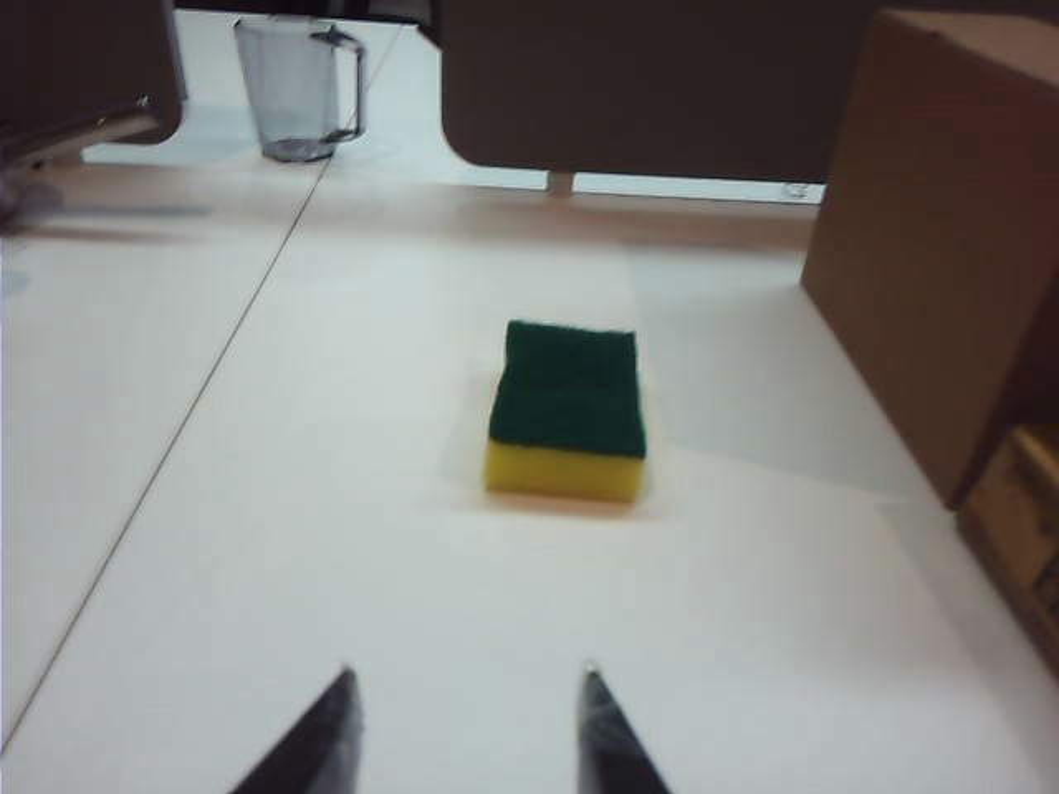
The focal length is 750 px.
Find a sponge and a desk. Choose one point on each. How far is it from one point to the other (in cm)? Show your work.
Sponge: at (570, 411), depth: about 34.1 cm
Desk: at (330, 546), depth: about 29.9 cm
Offset in the image plane: about 11.1 cm
Depth offset = 34.1 - 29.9 = 4.2 cm
Straight-line distance = sqrt(offset in the image plane^2 + depth offset^2) = sqrt(11.1^2 + 4.2^2) = 11.9 cm
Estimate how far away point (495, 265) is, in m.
0.523
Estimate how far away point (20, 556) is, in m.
0.283
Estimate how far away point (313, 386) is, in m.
0.388
